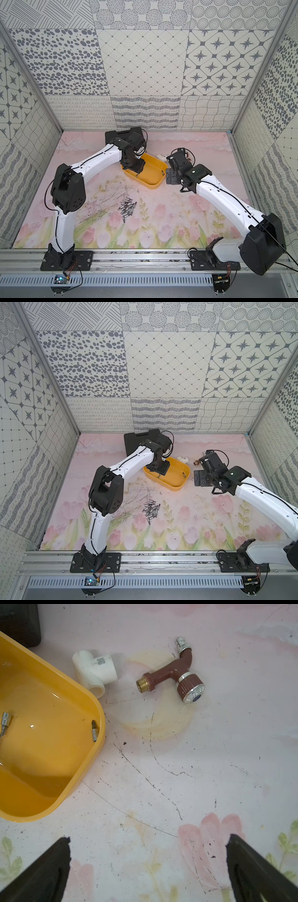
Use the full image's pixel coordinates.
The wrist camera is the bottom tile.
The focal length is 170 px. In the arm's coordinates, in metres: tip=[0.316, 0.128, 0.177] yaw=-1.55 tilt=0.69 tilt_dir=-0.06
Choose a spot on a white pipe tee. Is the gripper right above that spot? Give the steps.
White pipe tee: pixel (95, 671)
Spot straight below the gripper: (140, 811)
Error right in the picture ~ -0.071 m
Error up in the picture ~ 0.188 m
Picture right, in the arm's axes = (cos(yaw), sin(yaw)) = (cos(-1.55), sin(-1.55)) = (0.021, -1.000)
Picture up, in the arm's axes = (-sin(yaw), cos(yaw)) = (1.000, 0.021)
Move = error right * picture right + error up * picture up = -0.071 * (0.021, -1.000) + 0.188 * (1.000, 0.021) = (0.187, 0.075) m
Target = tip + move = (0.316, 0.128) + (0.187, 0.075) = (0.503, 0.203) m
Distance to move = sqrt(0.187**2 + 0.075**2) = 0.201 m
Lined up (within 0.02 m)? 0.201 >= 0.02, so no
